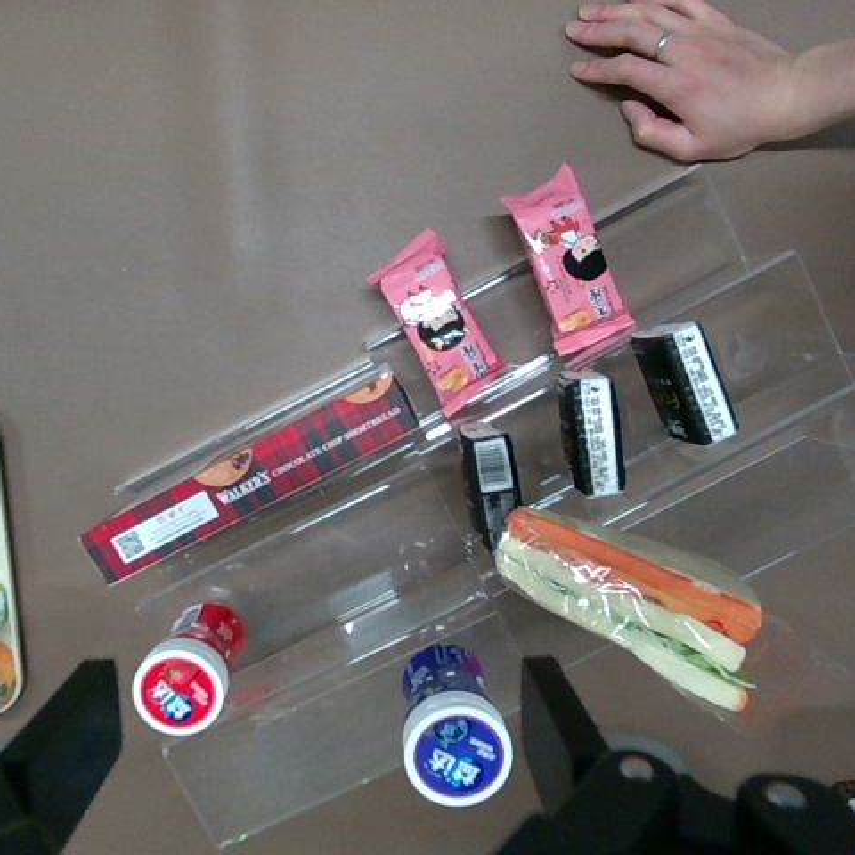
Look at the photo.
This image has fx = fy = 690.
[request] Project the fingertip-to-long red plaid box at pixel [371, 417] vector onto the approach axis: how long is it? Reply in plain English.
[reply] 301 mm more.
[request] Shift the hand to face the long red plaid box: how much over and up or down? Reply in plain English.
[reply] You'd go 9 mm to the right and 22 mm up.
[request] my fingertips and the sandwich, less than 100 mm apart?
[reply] Nope.
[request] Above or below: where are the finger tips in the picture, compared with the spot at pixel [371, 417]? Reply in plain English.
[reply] The finger tips appear below the spot at pixel [371, 417] in the picture.
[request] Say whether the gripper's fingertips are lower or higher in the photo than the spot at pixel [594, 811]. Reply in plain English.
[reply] In the photo, the gripper's fingertips appear higher than the spot at pixel [594, 811].
